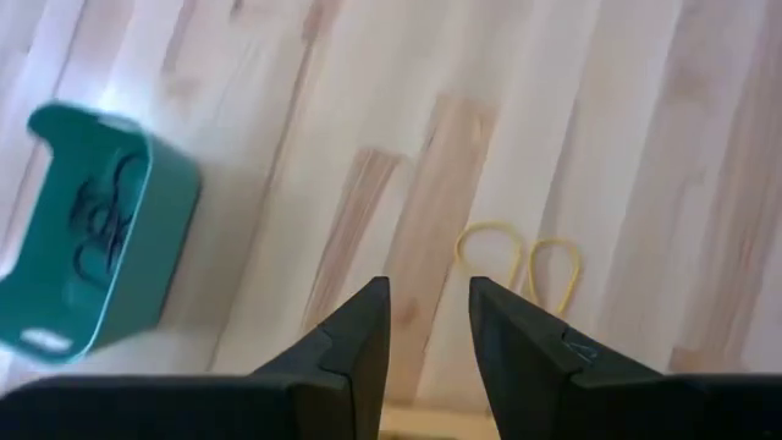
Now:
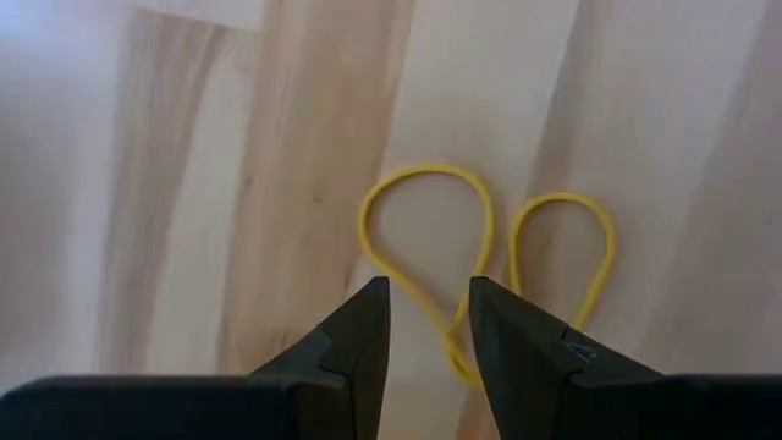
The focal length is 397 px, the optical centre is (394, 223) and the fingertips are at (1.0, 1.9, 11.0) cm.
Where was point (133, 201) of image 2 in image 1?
[341, 233]
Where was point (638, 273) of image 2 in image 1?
[592, 280]
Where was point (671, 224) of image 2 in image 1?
[606, 256]
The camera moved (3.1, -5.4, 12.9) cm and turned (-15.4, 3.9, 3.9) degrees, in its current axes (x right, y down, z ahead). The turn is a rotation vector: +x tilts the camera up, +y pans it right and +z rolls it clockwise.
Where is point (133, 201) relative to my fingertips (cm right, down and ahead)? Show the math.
In image 1: (341, 233)
Lens distortion: small
With the camera's turn undone = (341, 233) rotated by (15.4, -3.9, -3.9) degrees = (308, 129)
Disparity in x = 308 - 133 = 175 px
Pixels from centre = 308 - 394 = -86 px
Depth = (focal length * move right - pixels from centre * move ahead) / disparity = (397 * 3.1 - (-86) * 12.9) / 175 = (1230.7 - (-1109.4)) / 175 = 2340.1 / 175 = 13.4 cm
Right of the camera = (x - centre x) * depth / focal length = (133 - 394) * 13.4 / 397 = -8.8 cm
Down from the camera = (y - centre y) * depth / focal length = (201 - 223) * 13.4 / 397 = -0.7 cm
Offset = (right, down, depth) - fingertips = (-8.8, -0.7, 13.4) - (1.0, 1.9, 11.0) = (-9.8, -2.6, 2.4) cm
Between the fingers? no
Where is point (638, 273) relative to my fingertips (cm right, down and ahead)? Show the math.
In image 1: (592, 280)
Lens distortion: small
With the camera's turn undone = (592, 280) rotated by (15.4, -3.9, -3.9) degrees = (559, 160)
Disparity in y = 160 - 273 = -113 px
Pixels from centre = 160 - 223 = -63 px
Depth = (focal length * move down - pixels from centre * move ahead) / disparity = (397 * (-5.4) - (-63) * 12.9) / (-113) = (-2143.8 - (-812.7)) / (-113) = -1331.1 / (-113) = 11.8 cm
Right of the camera = (x - centre x) * depth / focal length = (638 - 394) * 11.8 / 397 = 7.3 cm
Down from the camera = (y - centre y) * depth / focal length = (273 - 223) * 11.8 / 397 = 1.5 cm
Offset = (right, down, depth) - fingertips = (7.3, 1.5, 11.8) - (1.0, 1.9, 11.0) = (6.3, -0.4, 0.8) cm
Between the fingers? no
